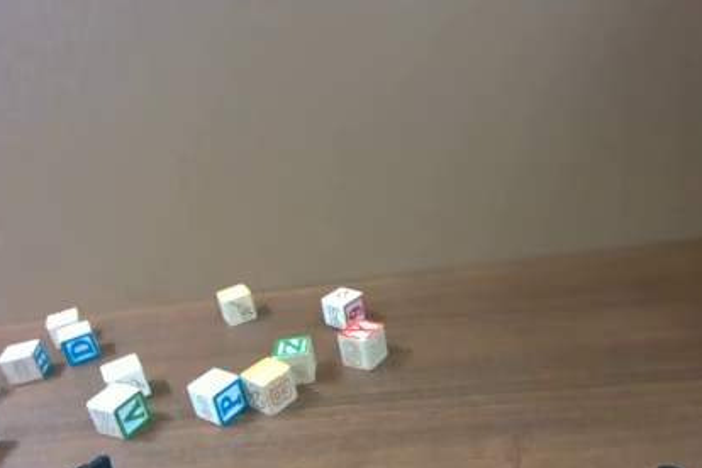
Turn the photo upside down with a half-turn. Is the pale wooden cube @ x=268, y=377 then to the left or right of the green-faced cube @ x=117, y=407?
left
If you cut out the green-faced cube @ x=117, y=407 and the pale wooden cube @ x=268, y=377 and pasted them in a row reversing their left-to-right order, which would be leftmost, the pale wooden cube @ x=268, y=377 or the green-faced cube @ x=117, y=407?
the pale wooden cube
